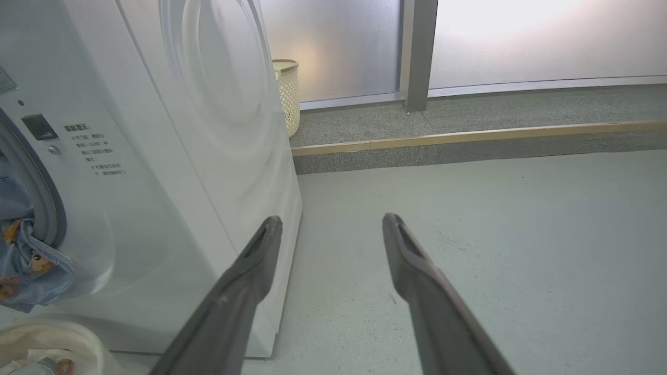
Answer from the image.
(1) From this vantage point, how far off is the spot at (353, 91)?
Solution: 118.4 centimetres
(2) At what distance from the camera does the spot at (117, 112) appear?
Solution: 18.5 centimetres
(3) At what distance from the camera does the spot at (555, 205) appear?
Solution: 72.7 centimetres
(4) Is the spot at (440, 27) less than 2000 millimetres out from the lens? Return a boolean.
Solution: True
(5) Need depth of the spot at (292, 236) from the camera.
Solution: 67.1 centimetres
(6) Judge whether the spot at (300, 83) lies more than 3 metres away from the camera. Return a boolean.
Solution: False
